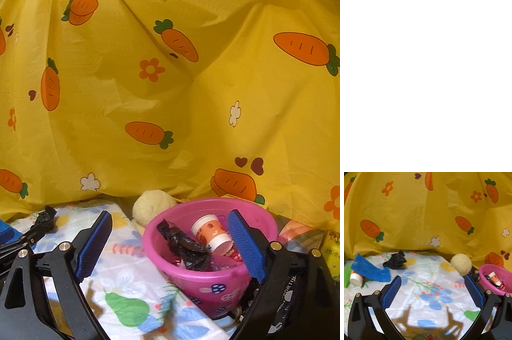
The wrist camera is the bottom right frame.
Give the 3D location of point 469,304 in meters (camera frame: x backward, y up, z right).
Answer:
(-0.200, -0.163, 0.137)

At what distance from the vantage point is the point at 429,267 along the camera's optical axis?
1.136ft

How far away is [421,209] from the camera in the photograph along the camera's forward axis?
0.272 m

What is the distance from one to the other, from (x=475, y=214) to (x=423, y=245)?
0.404m

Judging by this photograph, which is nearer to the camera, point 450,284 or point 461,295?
point 461,295

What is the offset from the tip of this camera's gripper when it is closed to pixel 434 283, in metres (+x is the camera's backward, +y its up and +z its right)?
(-0.150, -0.069, 0.016)

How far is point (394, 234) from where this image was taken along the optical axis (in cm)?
35.0

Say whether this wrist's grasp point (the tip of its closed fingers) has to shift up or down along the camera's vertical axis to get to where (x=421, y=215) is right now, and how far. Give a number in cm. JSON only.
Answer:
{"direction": "up", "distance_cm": 19.7}

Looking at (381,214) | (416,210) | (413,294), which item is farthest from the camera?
(381,214)

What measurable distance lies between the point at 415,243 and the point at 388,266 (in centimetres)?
17.2

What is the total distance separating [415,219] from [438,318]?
35.5cm

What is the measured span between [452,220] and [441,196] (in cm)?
16.5

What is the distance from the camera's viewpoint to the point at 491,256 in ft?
1.344

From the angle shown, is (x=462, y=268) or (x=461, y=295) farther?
(x=462, y=268)

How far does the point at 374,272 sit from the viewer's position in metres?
0.257

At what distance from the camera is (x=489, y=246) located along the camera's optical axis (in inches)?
16.74

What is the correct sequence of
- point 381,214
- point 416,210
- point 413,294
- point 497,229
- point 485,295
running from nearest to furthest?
point 485,295
point 413,294
point 416,210
point 381,214
point 497,229

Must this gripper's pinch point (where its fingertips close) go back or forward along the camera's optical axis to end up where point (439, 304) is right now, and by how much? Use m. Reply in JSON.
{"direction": "forward", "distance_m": 0.072}

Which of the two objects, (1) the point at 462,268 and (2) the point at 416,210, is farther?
(1) the point at 462,268

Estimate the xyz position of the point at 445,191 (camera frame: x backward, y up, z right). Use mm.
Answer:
(-335, 379, 95)

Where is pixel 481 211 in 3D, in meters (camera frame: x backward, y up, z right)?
(-0.390, 0.314, 0.372)

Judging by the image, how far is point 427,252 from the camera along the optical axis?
1.571 feet

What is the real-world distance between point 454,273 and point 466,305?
170 millimetres

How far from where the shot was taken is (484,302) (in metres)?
0.053

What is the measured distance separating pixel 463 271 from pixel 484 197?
20.48 inches

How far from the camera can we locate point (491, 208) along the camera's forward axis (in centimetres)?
34.9

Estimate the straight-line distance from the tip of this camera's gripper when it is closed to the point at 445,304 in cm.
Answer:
14.6
